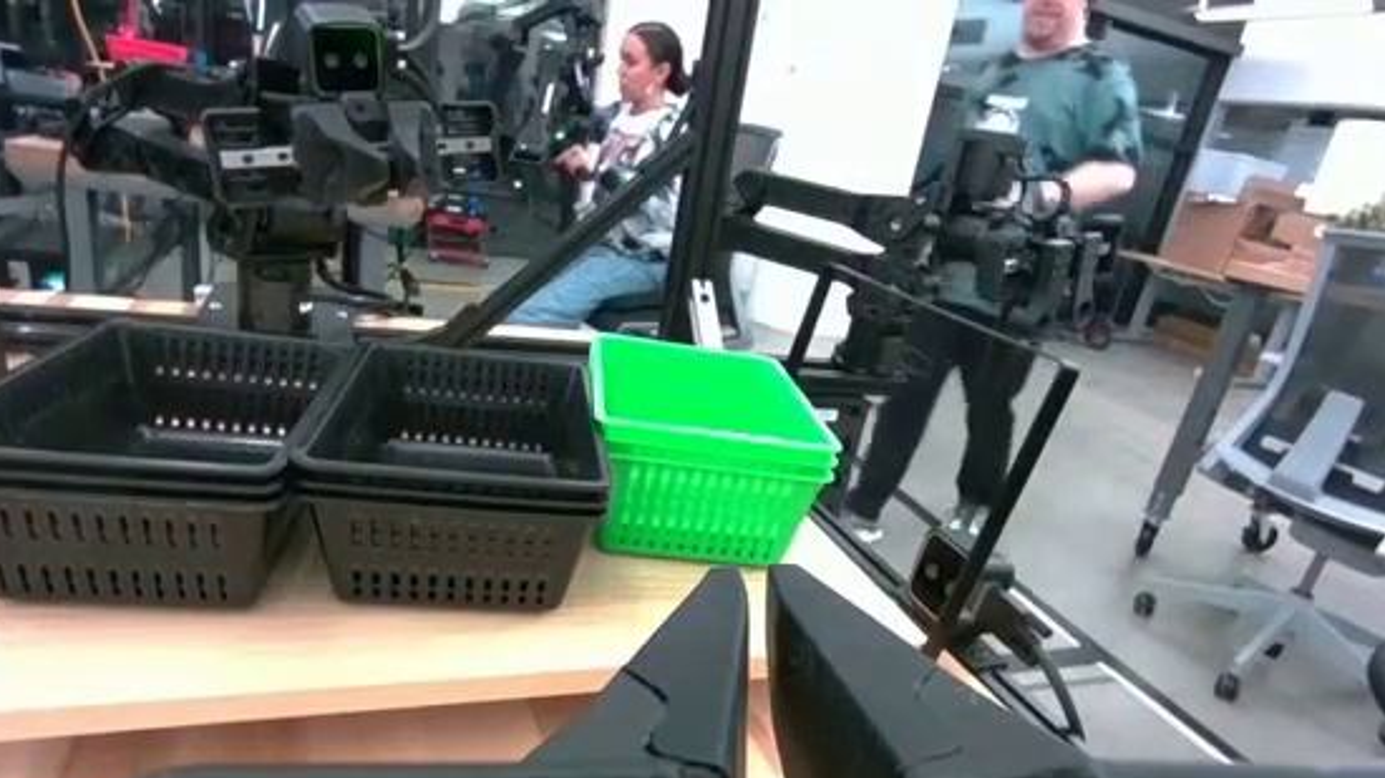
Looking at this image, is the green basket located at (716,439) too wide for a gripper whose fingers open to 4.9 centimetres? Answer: Yes
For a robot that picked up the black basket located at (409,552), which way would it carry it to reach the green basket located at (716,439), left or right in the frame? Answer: right
